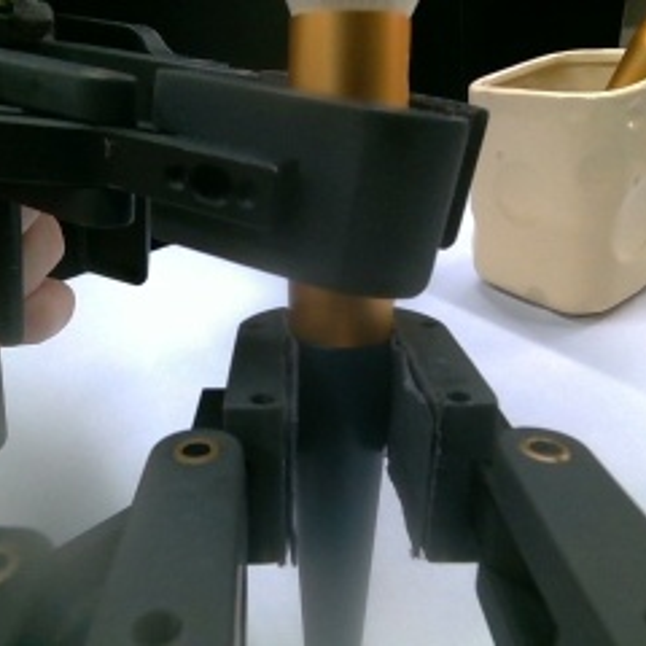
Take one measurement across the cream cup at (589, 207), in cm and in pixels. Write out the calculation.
Actual size ~ 13.4 cm
Edges: (589, 49), (589, 313)
Apparent size = 313 - 49 = 264 px
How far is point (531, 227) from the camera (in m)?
0.27
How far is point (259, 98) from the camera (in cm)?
6.7
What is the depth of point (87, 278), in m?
0.45
